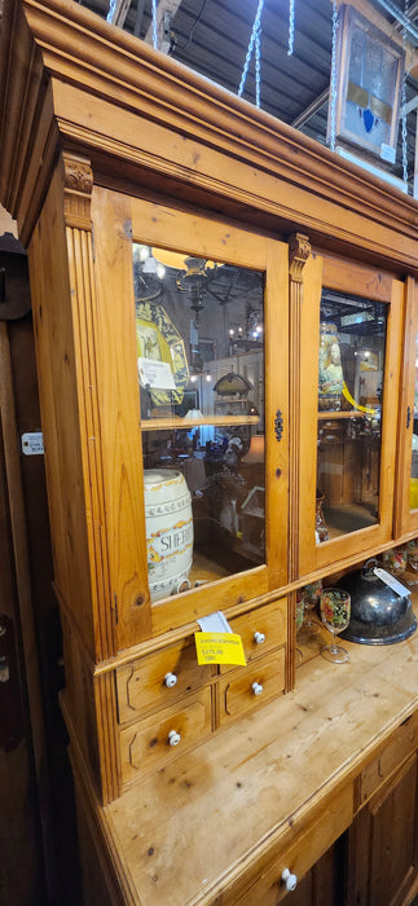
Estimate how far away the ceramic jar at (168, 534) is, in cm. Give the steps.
Opposite edges: (166, 468), (172, 594)
Actual size ≈ 25.8 cm
Size in pixels = √((172 - 166)² + (594 - 468)²) = 126 px
Focal length ≈ 370 px
Depth = focal length · actual size / size in pixels = 370 · 25.8 / 126 = 75.8 cm
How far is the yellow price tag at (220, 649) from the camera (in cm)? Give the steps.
Opposite edges: (195, 649), (244, 651)
Actual size ≈ 9.4 cm
Size in pixels = √((244 - 195)² + (651 - 649)²) = 49 px
Depth = focal length · actual size / size in pixels = 370 · 9.4 / 49 = 71.0 cm
